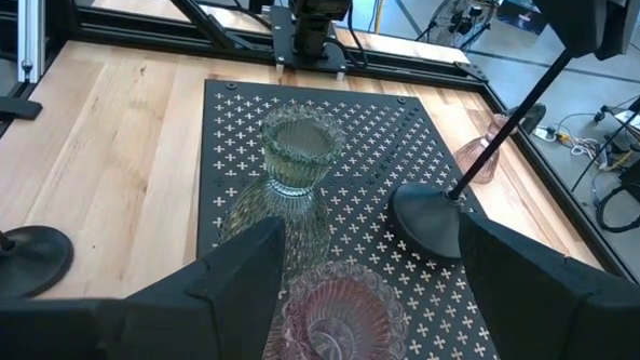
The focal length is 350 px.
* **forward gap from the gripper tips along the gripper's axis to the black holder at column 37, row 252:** 15.0 cm
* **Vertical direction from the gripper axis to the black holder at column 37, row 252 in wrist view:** down
